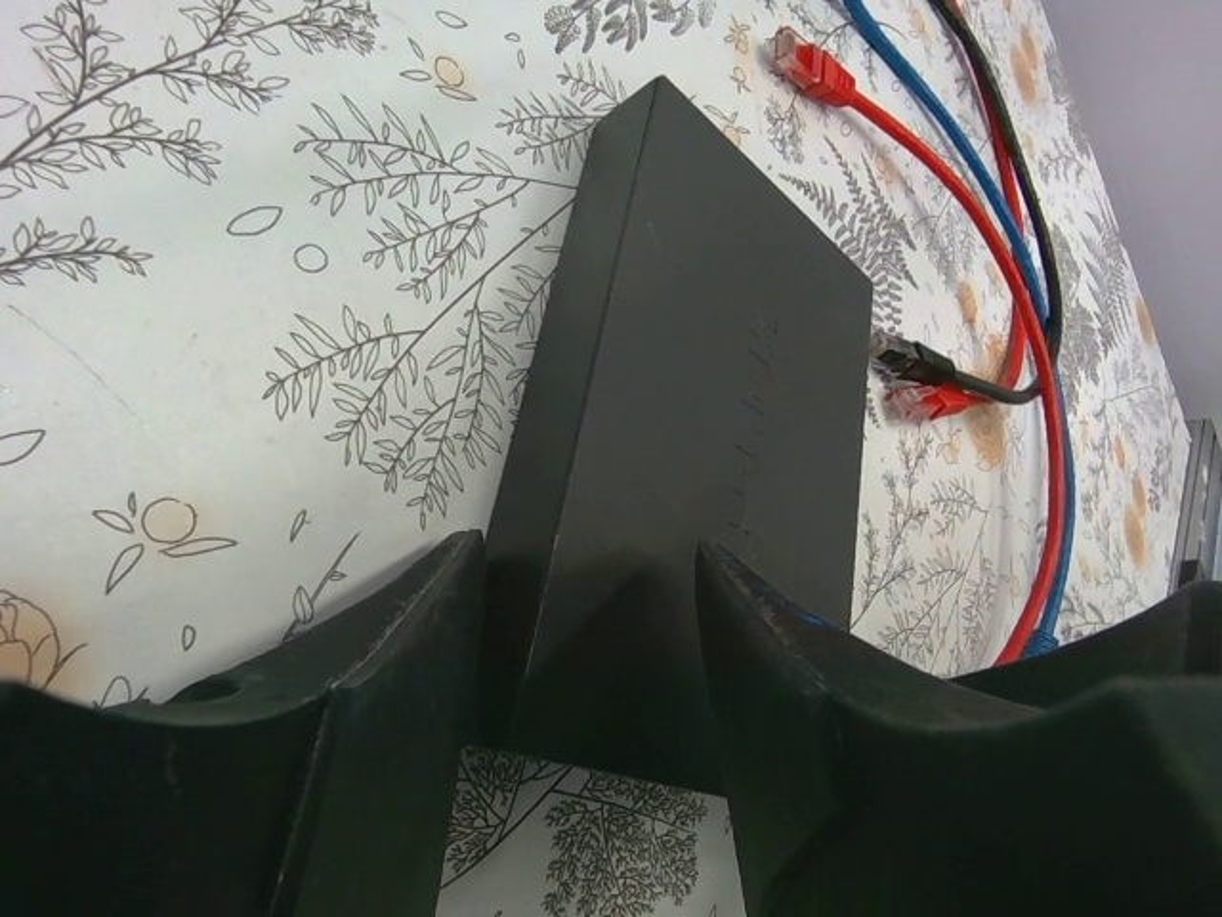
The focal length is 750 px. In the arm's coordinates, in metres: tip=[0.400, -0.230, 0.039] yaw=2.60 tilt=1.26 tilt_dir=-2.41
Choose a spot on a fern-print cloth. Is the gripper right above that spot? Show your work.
Fern-print cloth: at (287, 211)
Where the gripper would land: (589, 556)
Gap right in the image ≈ -0.060 m
Gap up in the image ≈ 0.061 m
Image right, in the arm's axes = (cos(yaw), sin(yaw)) = (cos(2.60), sin(2.60)) = (-0.857, 0.516)
Image up, in the arm's axes = (-sin(yaw), cos(yaw)) = (-0.516, -0.857)
Move = gap right × image right + gap up × image up = -0.060 × (-0.857, 0.516) + 0.061 × (-0.516, -0.857) = (0.020, -0.083) m
Target = tip + move = (0.400, -0.230) + (0.020, -0.083) = (0.420, -0.313) m
Length of the move = √(0.020² + (-0.083)²) = 0.085 m
Lined up (within 0.02 m)? 0.085 ≥ 0.02, so no
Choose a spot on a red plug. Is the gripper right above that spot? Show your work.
Red plug: at (799, 62)
Where the gripper would land: (589, 556)
Gap right in the image ≈ 0.101 m
Gap up in the image ≈ 0.187 m
Image right, in the arm's axes = (cos(yaw), sin(yaw)) = (cos(2.60), sin(2.60)) = (-0.857, 0.516)
Image up, in the arm's axes = (-sin(yaw), cos(yaw)) = (-0.516, -0.857)
Move = gap right × image right + gap up × image up = 0.101 × (-0.857, 0.516) + 0.187 × (-0.516, -0.857) = (-0.183, -0.108) m
Target = tip + move = (0.400, -0.230) + (-0.183, -0.108) = (0.217, -0.338) m
Length of the move = √((-0.183)² + (-0.108)²) = 0.212 m
Lined up (within 0.02 m)? 0.212 ≥ 0.02, so no
